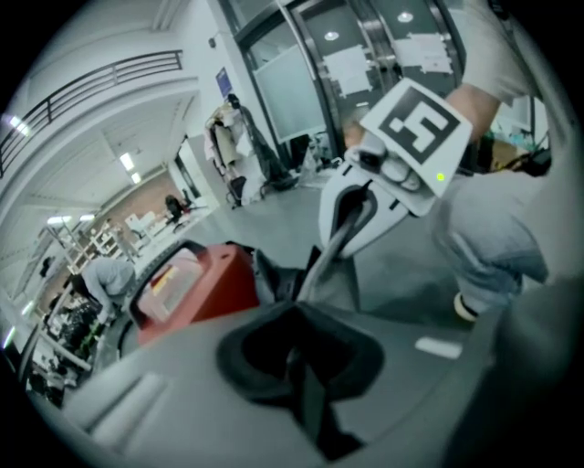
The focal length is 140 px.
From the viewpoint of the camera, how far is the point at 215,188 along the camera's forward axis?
2.408 meters

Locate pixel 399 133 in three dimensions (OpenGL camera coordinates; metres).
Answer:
(0.088, 0.083, -0.081)

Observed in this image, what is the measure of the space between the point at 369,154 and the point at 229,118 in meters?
2.207

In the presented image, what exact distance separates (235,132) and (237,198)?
0.972 m

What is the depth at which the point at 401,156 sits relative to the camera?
0.280ft

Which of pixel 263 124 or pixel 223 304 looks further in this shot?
pixel 263 124

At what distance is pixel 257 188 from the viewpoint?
5.840ft

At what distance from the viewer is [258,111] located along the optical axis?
1485 millimetres

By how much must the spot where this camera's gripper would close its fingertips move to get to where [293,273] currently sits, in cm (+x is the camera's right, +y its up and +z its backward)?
(-0.8, 0.7, -4.7)

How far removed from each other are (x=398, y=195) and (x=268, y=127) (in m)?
2.240

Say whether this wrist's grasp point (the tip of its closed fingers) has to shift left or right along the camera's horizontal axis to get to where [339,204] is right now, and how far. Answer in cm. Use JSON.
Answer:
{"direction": "right", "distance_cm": 4.5}

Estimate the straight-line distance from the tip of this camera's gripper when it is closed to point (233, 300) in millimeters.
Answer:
72

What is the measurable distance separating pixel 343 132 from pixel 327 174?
53.8cm

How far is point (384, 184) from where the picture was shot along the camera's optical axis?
0.116 m

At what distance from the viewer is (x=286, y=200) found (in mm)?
1423

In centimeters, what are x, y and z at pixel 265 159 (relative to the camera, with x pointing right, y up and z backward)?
(-35.3, 93.1, -156.1)

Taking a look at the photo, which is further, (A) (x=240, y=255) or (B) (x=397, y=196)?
(A) (x=240, y=255)

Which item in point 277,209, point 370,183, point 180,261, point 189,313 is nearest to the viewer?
point 189,313

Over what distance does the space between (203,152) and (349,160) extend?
3.028 metres

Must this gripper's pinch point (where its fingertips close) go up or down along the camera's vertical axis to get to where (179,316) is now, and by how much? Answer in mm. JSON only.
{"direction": "down", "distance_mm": 25}

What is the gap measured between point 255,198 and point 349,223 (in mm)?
1845

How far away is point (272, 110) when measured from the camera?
5.205ft

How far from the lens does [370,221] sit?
13.2 cm

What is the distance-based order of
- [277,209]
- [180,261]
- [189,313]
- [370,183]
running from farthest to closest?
[277,209], [180,261], [370,183], [189,313]

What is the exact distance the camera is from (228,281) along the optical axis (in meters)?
0.128

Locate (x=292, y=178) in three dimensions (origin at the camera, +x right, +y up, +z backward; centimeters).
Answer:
(-1.3, 70.8, -166.8)
